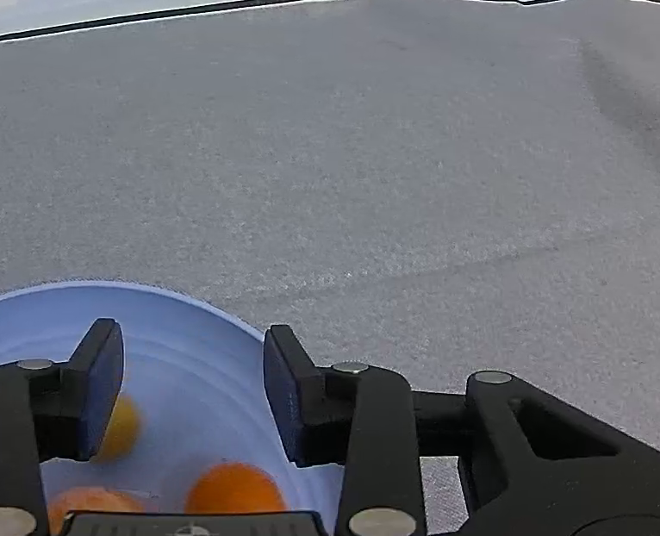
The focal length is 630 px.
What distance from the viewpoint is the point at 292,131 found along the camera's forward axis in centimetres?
33.5

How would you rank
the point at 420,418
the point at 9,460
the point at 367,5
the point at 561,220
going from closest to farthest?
the point at 9,460, the point at 420,418, the point at 561,220, the point at 367,5

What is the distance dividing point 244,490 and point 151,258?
0.407 feet

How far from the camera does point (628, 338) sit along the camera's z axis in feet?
0.95

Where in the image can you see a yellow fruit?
[120, 428]

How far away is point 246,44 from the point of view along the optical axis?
36.7 centimetres

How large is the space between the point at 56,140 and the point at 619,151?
31.9 centimetres

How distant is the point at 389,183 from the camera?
1.062ft

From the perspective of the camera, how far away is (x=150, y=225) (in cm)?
29.5

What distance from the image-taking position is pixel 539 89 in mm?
370

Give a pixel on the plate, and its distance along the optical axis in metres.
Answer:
[182, 324], 0.249 metres

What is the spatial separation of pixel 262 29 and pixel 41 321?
22.8cm

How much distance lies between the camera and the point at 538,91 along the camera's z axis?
1.210ft

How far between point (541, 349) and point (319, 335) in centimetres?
10.2

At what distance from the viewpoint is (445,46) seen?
383 millimetres

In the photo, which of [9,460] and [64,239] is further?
[64,239]

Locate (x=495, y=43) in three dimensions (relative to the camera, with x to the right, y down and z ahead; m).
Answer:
(0.111, -0.139, 0.391)

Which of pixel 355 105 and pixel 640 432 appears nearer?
pixel 640 432

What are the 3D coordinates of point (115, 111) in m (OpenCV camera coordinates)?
(-0.116, -0.085, 0.331)
